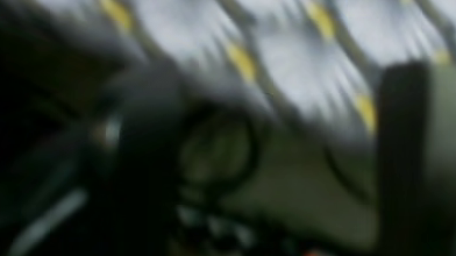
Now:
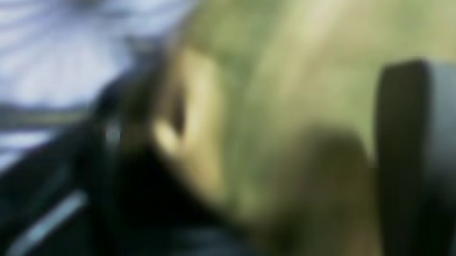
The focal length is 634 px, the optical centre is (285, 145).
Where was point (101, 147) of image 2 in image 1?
on the gripper
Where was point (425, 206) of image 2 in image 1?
on the gripper
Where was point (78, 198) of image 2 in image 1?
on the gripper
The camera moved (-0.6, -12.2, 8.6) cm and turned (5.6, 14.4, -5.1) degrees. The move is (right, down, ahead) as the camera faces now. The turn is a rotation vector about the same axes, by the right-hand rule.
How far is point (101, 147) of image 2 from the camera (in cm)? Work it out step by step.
Match in image 1: it moves with the camera, so can't triangulate
Estimated depth ~ 8.7 cm
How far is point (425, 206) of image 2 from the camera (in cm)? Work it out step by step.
Match in image 1: it moves with the camera, so can't triangulate
Estimated depth ~ 8.6 cm
